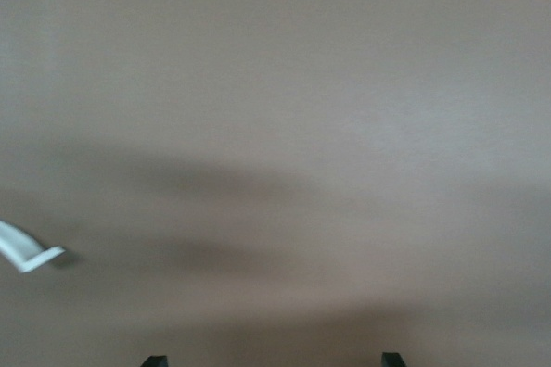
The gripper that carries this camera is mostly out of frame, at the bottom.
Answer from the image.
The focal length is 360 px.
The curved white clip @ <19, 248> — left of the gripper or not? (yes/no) yes
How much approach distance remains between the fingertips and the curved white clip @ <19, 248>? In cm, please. 16.8
